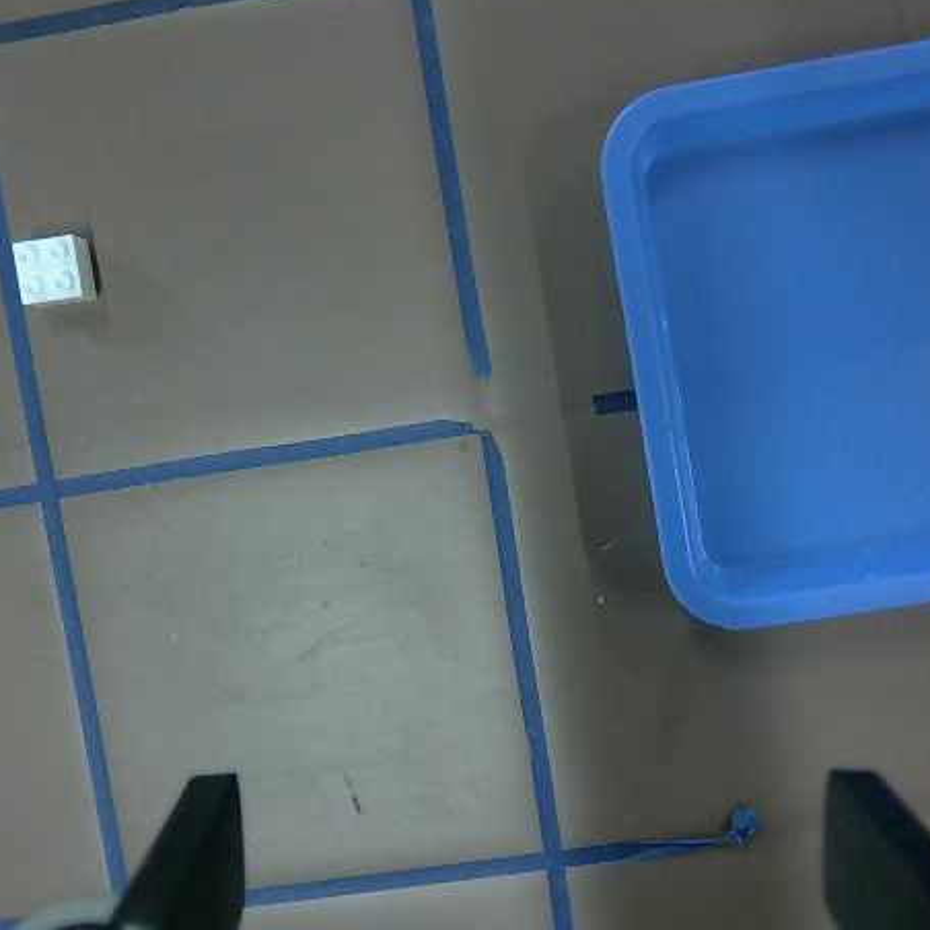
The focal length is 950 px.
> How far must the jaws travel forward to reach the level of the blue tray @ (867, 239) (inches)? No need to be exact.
About 14 in along the axis.
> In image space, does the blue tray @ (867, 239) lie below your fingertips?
No.
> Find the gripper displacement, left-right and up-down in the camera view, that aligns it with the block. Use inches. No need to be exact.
9 in to the left and 4 in up should do it.
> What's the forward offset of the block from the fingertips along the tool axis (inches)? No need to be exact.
About 14 in.
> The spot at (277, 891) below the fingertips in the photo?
Yes.
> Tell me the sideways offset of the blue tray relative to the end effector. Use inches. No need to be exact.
I'd say 7 in to the right.
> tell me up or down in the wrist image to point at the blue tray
Up, in its own frame.
